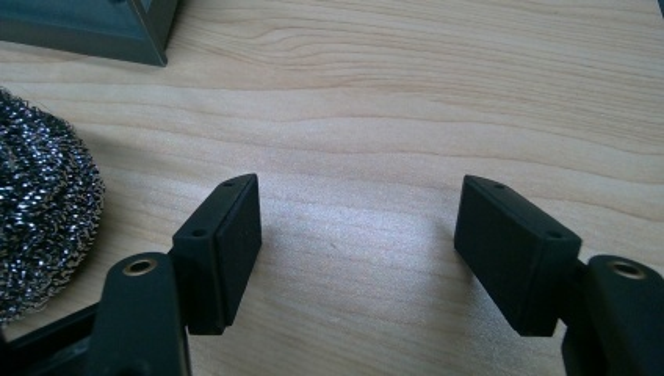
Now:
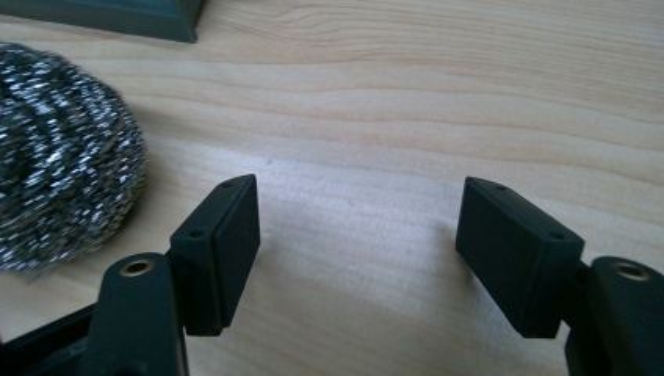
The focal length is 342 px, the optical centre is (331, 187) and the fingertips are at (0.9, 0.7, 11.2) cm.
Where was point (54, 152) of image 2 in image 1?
out of view
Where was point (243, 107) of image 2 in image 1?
[216, 137]
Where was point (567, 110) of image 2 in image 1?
[557, 140]
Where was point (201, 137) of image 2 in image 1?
[169, 171]
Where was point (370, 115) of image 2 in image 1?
[353, 145]
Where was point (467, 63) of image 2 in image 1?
[453, 90]
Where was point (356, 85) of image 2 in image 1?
[337, 113]
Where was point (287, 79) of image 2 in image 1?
[264, 106]
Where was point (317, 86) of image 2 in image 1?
[296, 115]
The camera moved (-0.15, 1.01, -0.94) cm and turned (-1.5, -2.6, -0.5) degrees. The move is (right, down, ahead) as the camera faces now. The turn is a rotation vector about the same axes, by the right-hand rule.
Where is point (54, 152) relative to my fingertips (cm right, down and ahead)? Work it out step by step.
Same point in image 1: out of view, so can't triangulate
Depth: about 8.7 cm
Right of the camera = (x - centre x) * depth / focal length = (54 - 331) * 8.7 / 342 = -7.0 cm
Down from the camera = (y - centre y) * depth / focal length = (152 - 187) * 8.7 / 342 = -0.9 cm
Offset = (right, down, depth) - fingertips = (-7.0, -0.9, 8.7) - (0.9, 0.7, 11.2) = (-7.9, -1.6, -2.5) cm
Would closing now pinch that exact spot? no
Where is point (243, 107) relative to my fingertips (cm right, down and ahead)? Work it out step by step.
Same point in image 1: (216, 137)
Lens distortion: small
Corrected for the turn = (216, 137) rotated by (1.5, 2.6, 0.5) degrees = (233, 128)
Parallax in y = 128 - 107 = 21 px
Pixels from centre = 128 - 187 = -59 px
Depth = (focal length * move down - pixels from centre * move ahead) / parallax = (342 * 1.01 - (-59) * (-0.94)) / 21 = (345.42 - 55.46) / 21 = 289.96 / 21 = 13.8 cm
Right of the camera = (x - centre x) * depth / focal length = (243 - 331) * 13.8 / 342 = -3.6 cm
Down from the camera = (y - centre y) * depth / focal length = (107 - 187) * 13.8 / 342 = -3.2 cm
Offset = (right, down, depth) - fingertips = (-3.6, -3.2, 13.8) - (0.9, 0.7, 11.2) = (-4.5, -3.9, 2.6) cm
Would closing now pinch that exact spot? no
